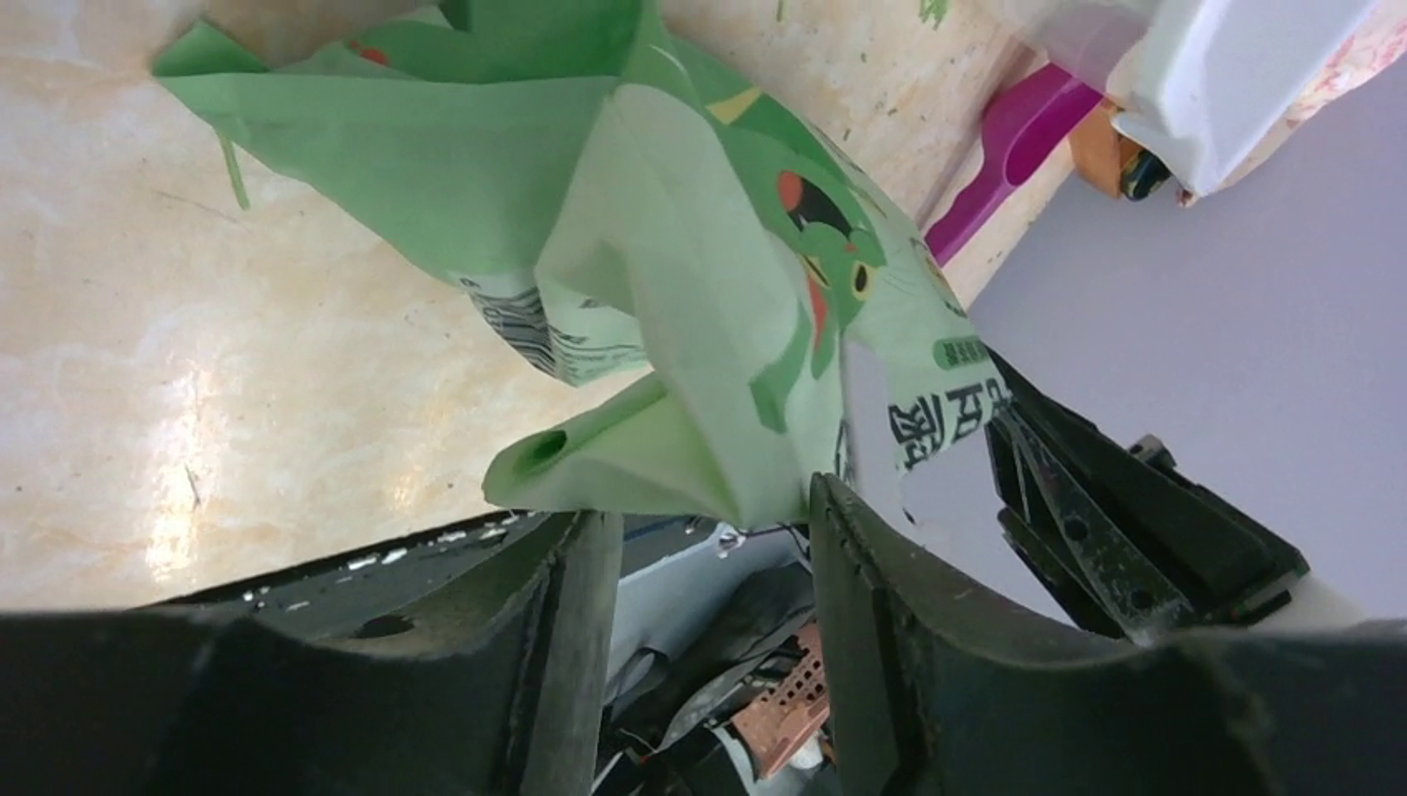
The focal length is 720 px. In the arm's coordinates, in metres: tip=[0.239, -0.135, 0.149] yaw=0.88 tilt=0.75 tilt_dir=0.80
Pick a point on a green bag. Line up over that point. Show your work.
Green bag: at (661, 232)
Spot straight below the gripper: (486, 273)
Gap right in the image ≈ 0.016 m
Gap up in the image ≈ 0.039 m
Image right, in the arm's axes = (cos(yaw), sin(yaw)) = (cos(0.88), sin(0.88)) = (0.637, 0.771)
Image up, in the arm's axes = (-sin(yaw), cos(yaw)) = (-0.771, 0.637)
Move = gap right × image right + gap up × image up = 0.016 × (0.637, 0.771) + 0.039 × (-0.771, 0.637) = (-0.020, 0.037) m
New position = tip + move = (0.239, -0.135) + (-0.020, 0.037) = (0.219, -0.098) m
Distance to move = √((-0.020)² + 0.037²) = 0.042 m
Lined up before moving (within 0.02 m)? 0.042 ≥ 0.02, so no
